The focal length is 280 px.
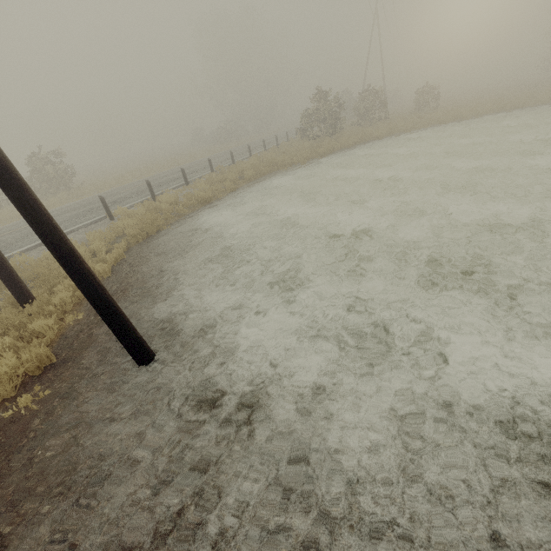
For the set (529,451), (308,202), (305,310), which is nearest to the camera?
(529,451)

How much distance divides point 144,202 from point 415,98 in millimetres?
27039

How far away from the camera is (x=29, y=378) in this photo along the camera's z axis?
444 centimetres

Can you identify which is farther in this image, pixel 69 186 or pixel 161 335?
pixel 69 186

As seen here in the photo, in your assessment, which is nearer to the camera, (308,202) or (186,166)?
(308,202)

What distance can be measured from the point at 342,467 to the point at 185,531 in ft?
4.99

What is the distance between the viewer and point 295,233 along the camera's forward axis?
7974 millimetres

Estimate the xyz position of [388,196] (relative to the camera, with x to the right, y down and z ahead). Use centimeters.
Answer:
(380, -267, 940)

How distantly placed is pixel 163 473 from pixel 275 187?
477 inches

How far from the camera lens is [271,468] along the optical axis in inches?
109

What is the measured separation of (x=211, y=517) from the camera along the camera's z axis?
2.51 meters

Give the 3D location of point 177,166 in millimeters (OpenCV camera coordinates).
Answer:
(-9309, -10391, 26505)

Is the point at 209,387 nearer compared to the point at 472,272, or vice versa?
the point at 209,387

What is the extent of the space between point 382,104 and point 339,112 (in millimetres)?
5931

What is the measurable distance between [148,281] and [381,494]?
6.22 meters

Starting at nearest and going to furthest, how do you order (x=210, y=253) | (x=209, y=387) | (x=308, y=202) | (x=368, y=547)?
(x=368, y=547) → (x=209, y=387) → (x=210, y=253) → (x=308, y=202)

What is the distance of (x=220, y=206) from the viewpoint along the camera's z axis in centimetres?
1186

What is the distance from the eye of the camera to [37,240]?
35.1 ft

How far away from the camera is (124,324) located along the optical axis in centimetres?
405

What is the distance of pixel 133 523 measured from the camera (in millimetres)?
2557

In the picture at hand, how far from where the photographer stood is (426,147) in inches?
607

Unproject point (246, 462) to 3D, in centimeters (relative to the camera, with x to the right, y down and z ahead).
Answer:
(-30, 193, 287)

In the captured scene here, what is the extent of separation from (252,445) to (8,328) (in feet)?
18.6
